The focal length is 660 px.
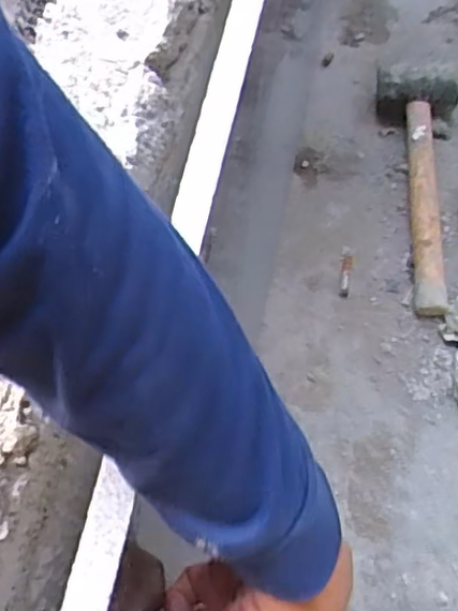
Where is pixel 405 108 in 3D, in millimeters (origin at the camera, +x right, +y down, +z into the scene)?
(217, -241, 811)

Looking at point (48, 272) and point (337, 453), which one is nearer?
point (48, 272)

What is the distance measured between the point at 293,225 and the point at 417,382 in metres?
0.230

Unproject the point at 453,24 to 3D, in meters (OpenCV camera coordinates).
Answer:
(0.314, -0.394, 0.925)

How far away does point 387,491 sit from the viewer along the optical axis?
0.631 m

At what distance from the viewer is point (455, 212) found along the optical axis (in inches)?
30.46

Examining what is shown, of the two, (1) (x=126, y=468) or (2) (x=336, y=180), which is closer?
(1) (x=126, y=468)

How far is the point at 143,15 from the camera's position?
444 millimetres

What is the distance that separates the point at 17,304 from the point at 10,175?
0.121 feet

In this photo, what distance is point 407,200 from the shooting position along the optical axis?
30.62 inches

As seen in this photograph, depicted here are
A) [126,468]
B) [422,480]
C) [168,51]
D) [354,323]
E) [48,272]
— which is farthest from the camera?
[354,323]

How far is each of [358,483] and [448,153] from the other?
0.430 meters

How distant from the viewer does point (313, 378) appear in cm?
68.7

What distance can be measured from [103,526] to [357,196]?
0.604 m

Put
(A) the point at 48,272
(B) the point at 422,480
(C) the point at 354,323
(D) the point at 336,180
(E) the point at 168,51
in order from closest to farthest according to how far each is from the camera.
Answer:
(A) the point at 48,272, (E) the point at 168,51, (B) the point at 422,480, (C) the point at 354,323, (D) the point at 336,180

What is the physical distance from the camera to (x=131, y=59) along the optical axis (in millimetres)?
426

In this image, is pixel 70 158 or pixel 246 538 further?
pixel 246 538

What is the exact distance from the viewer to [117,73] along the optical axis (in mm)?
423

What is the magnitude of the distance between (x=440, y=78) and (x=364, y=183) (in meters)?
0.151

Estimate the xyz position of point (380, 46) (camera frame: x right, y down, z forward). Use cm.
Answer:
(21.0, -35.8, 91.7)

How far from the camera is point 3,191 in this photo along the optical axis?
0.172m

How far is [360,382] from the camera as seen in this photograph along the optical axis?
682 mm

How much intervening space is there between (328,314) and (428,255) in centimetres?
12.6
